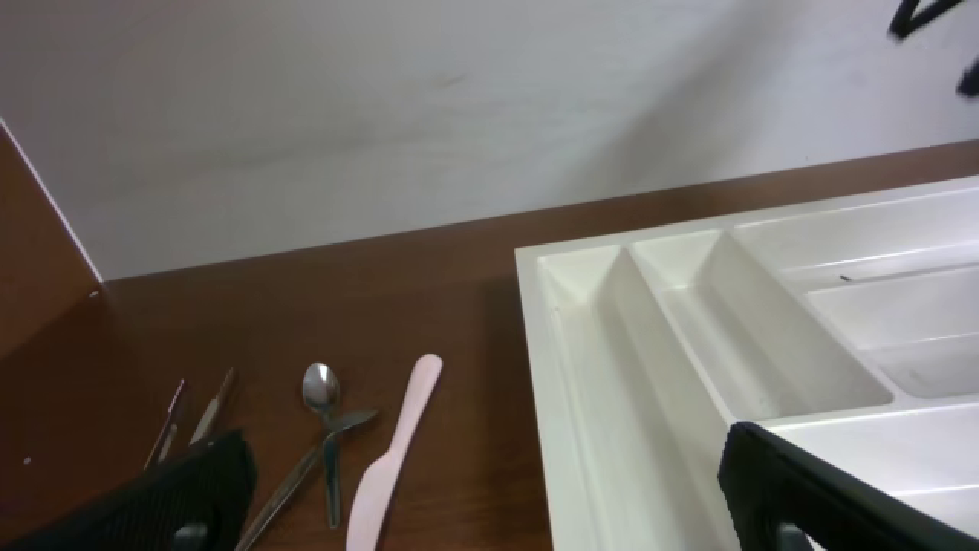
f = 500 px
(1) Viewing this photo on a small screen that starts at the top and scrolls down, which of the spoon at (321, 384) or the pink knife at (375, 489) comes into view first?
Solution: the spoon
(2) Moving sideways at a steady speed, the spoon at (321, 384) would exit the picture slowest by heading which way, left or right?
Solution: right
(3) After applying np.flipud to the image, which would appear lower, the spoon at (321, 384) or the pink knife at (375, 489)?
Solution: the spoon
